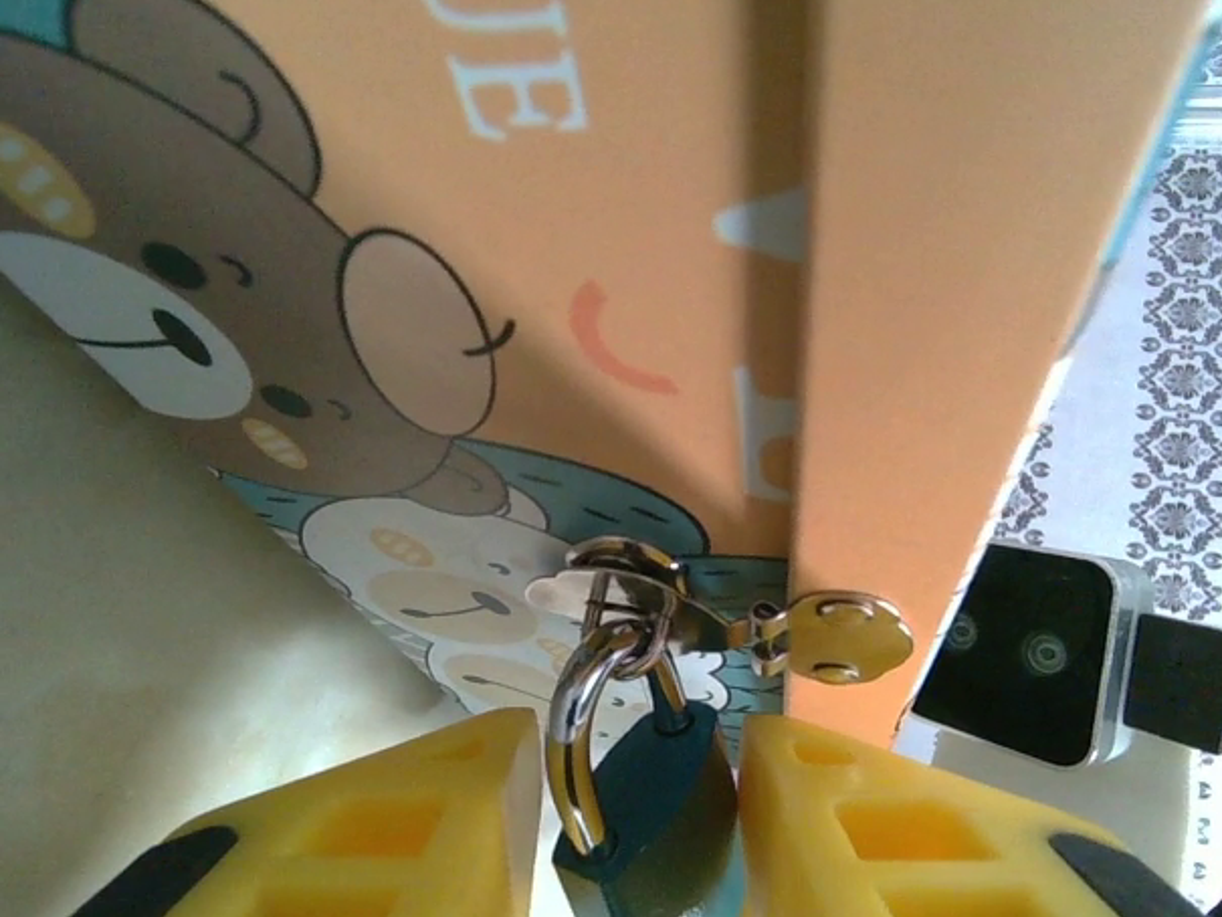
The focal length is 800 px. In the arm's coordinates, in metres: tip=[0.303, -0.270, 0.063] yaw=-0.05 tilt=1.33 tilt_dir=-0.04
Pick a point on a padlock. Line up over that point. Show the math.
Padlock: pixel (649, 861)
Where the gripper would land: (639, 753)
Offset right in the picture ≈ -0.012 m
Offset up in the picture ≈ -0.003 m
Picture right, in the arm's axes = (cos(yaw), sin(yaw)) = (cos(-0.05), sin(-0.05)) = (0.999, -0.050)
Picture up, in the arm's axes = (-sin(yaw), cos(yaw)) = (0.050, 0.999)
Move = offset right × picture right + offset up × picture up = -0.012 × (0.999, -0.050) + (-0.003) × (0.050, 0.999) = (-0.012, -0.002) m
Goal = tip + move = (0.303, -0.270) + (-0.012, -0.002) = (0.291, -0.272) m
Length of the move = √((-0.012)² + (-0.002)²) = 0.012 m
Lined up before the move (within 0.02 m)? 0.012 < 0.02, so yes
